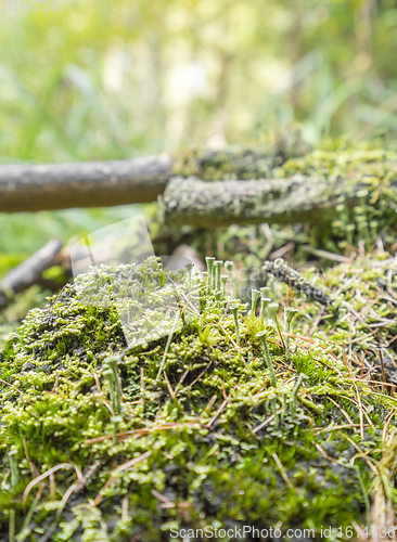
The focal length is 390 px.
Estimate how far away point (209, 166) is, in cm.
33.7
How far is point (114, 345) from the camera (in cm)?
15.6
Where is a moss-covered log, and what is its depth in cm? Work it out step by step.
Pixel: (251, 202)
Endpoints: (162, 204), (357, 199)
Size in the image = sqrt((357 - 162)**2 + (204 - 199)**2) = 195 px
Actual size ~ 14.0 cm
Distance from the camera = focal length * actual size / size in the image = 390 * 14.0 / 195 = 28.0 cm
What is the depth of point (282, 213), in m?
0.275
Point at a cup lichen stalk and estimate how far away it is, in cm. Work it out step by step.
Pixel: (267, 356)
Endpoints: (261, 331), (274, 385)
Size in the image = sqrt((274 - 261)**2 + (385 - 331)**2) = 56 px
Actual size ~ 2.0 cm
Distance from the camera = focal length * actual size / size in the image = 390 * 2.0 / 56 = 13.9 cm
